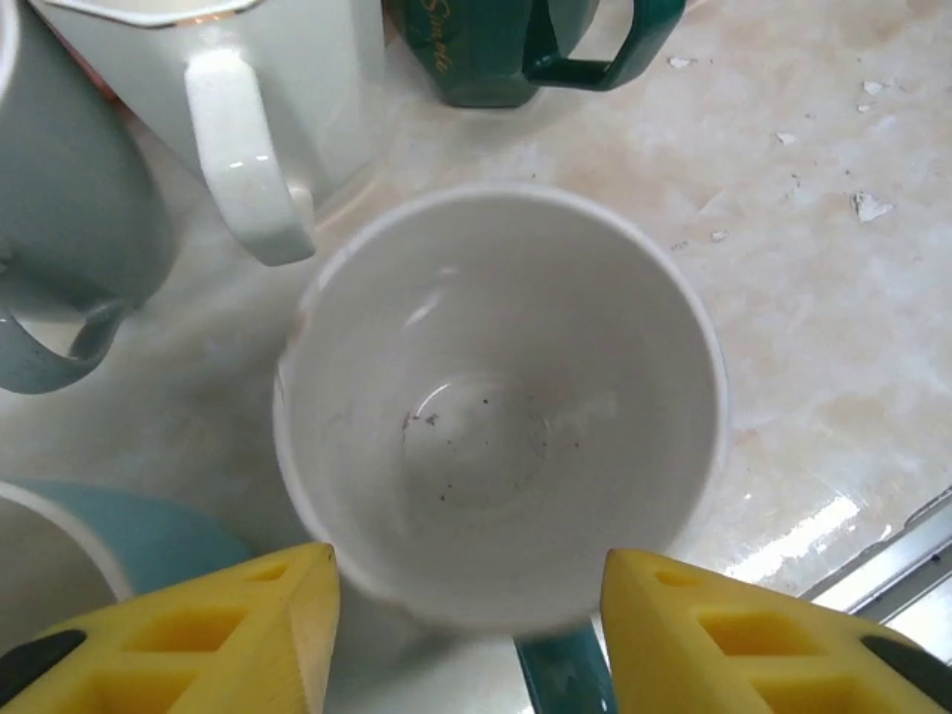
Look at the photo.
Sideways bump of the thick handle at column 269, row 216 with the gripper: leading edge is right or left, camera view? left
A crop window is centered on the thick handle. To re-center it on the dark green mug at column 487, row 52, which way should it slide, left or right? right
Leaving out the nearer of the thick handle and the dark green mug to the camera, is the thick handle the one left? no
